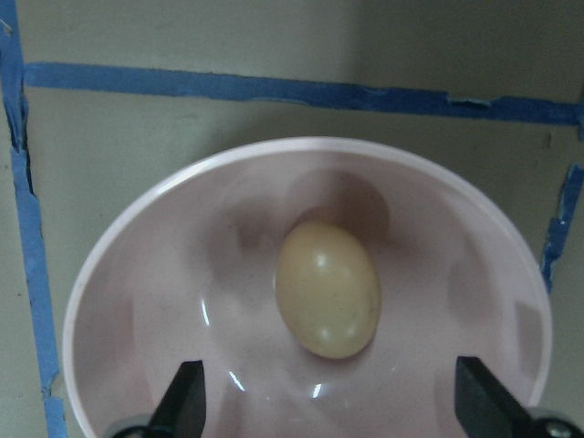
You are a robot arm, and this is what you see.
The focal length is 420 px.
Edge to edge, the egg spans 41 mm.
